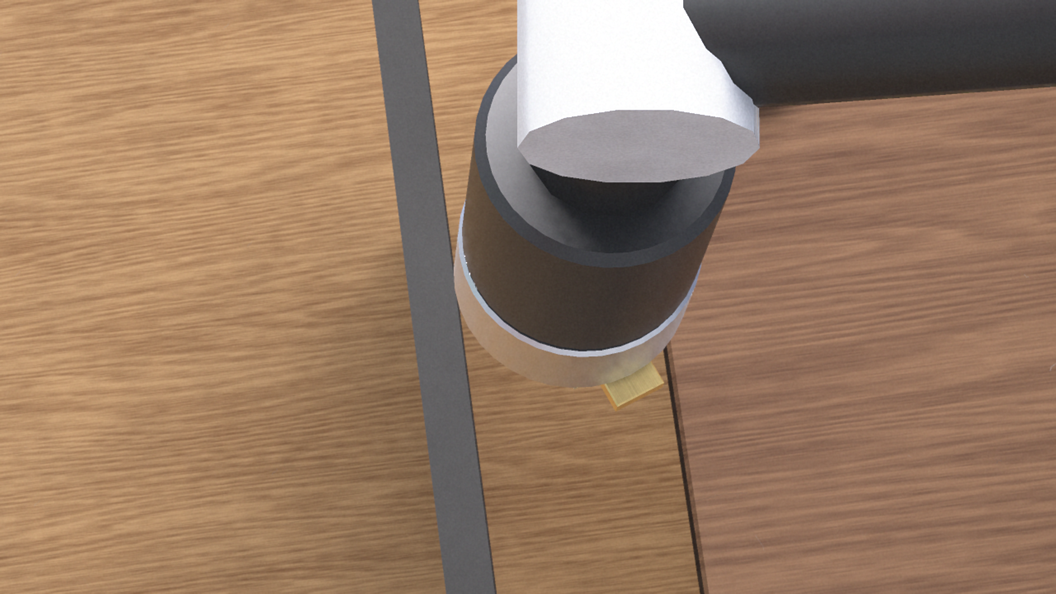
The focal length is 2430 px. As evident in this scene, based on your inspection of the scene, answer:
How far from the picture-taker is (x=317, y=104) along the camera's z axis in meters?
1.908

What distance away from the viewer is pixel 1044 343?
116.7 cm

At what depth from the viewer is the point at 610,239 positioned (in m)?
0.650

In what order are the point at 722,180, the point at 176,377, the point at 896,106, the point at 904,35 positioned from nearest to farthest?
the point at 904,35 → the point at 722,180 → the point at 896,106 → the point at 176,377

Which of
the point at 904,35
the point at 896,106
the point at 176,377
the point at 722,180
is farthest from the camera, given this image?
the point at 176,377

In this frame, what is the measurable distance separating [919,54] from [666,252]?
121 millimetres

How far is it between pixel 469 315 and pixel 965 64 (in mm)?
230

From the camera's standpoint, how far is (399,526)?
1.825m

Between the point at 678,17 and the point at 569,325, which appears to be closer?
the point at 678,17

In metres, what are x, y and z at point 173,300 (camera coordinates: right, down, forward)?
(-0.273, 0.003, 1.869)

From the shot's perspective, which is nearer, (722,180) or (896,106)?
(722,180)

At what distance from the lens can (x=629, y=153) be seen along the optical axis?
591 mm

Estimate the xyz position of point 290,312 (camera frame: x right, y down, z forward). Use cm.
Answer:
(-18.2, 1.2, 186.6)

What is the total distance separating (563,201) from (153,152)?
1285 millimetres

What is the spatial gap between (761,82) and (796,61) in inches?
0.42

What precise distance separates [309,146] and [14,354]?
278 millimetres

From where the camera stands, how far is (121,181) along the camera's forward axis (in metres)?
1.893

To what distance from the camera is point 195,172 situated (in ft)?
6.216

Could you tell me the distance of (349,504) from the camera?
182.9 centimetres

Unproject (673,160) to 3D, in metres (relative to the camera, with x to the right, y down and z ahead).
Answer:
(0.036, -0.034, 0.597)

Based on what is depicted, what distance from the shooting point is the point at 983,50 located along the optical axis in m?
0.548

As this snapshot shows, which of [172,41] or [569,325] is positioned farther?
[172,41]
